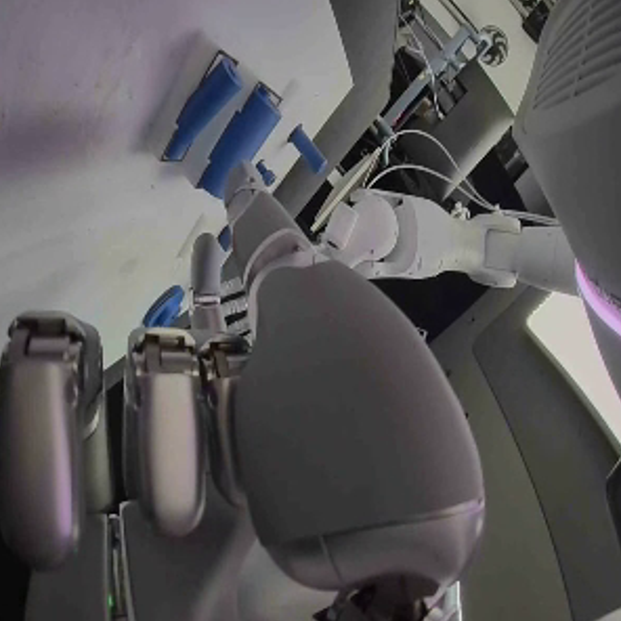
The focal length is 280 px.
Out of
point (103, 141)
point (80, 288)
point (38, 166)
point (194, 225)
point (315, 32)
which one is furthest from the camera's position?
point (194, 225)

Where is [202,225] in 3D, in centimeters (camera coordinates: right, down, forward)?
(-10.2, -6.6, 25.1)

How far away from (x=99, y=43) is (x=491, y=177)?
144.49 inches

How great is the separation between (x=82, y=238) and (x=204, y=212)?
129mm

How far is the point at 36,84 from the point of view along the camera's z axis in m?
0.049

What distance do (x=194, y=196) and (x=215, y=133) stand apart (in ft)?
0.238

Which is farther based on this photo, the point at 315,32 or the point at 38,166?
the point at 315,32

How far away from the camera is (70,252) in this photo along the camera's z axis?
0.114 meters

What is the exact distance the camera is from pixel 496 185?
9.059 ft

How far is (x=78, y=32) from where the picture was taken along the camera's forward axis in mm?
51

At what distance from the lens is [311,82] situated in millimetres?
221

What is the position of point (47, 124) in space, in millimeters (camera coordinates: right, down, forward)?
(-91, -54, 62)

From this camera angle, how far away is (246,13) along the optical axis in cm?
10.7

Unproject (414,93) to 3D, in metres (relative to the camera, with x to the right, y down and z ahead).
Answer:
(0.550, -0.856, 1.222)

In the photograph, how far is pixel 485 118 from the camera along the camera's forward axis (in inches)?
50.18

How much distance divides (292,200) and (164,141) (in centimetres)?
45.1

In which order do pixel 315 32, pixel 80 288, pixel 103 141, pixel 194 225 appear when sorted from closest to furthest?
pixel 103 141 < pixel 80 288 < pixel 315 32 < pixel 194 225

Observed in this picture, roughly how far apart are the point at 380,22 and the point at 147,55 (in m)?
0.273

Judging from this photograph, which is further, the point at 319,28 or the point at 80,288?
the point at 319,28

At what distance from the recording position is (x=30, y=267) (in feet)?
0.297

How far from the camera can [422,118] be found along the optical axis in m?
1.442

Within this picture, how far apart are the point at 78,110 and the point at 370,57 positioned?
13.46 inches

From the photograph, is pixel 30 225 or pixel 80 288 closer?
pixel 30 225
